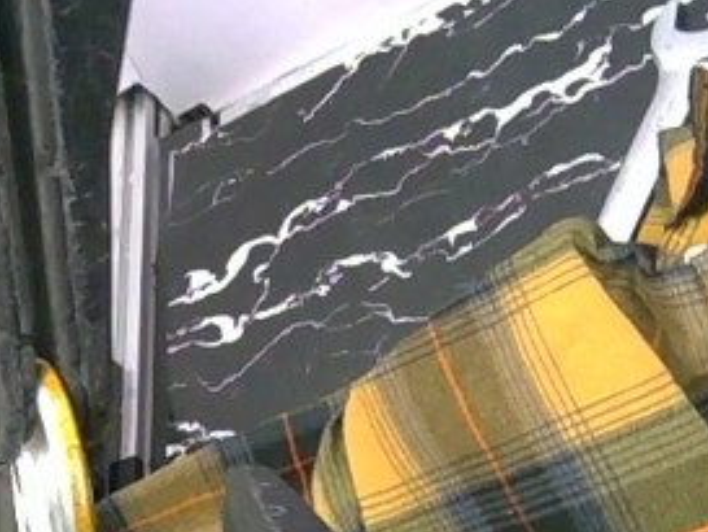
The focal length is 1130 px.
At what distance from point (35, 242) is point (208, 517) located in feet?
1.407

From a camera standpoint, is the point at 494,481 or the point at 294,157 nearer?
the point at 494,481

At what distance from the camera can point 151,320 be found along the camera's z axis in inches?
25.85

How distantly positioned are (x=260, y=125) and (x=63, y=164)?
1.857 feet

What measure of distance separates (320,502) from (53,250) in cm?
32.5

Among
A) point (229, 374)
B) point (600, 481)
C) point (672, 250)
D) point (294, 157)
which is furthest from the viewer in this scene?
point (294, 157)

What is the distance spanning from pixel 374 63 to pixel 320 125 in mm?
47

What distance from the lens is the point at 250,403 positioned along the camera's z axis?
1.927 ft

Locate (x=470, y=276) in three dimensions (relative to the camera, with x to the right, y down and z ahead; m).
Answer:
(0.052, 0.006, 0.560)

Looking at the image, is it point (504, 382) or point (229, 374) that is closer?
point (504, 382)

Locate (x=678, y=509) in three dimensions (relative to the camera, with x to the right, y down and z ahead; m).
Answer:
(0.098, 0.077, 0.372)

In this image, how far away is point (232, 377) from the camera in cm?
60.3

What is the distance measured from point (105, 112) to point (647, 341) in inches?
10.87

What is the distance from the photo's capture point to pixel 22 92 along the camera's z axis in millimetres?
142

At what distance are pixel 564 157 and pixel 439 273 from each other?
0.261ft

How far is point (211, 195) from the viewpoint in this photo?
69.2cm

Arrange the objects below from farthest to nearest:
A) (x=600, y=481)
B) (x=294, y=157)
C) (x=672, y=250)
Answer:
(x=294, y=157)
(x=672, y=250)
(x=600, y=481)

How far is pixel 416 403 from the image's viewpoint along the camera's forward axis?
1.298ft

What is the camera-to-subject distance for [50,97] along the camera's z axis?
14.2 cm

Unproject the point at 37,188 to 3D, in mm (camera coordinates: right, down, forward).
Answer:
(-42, -10, 144)

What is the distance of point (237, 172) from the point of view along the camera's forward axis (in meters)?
0.692

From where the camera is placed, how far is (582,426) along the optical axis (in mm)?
378
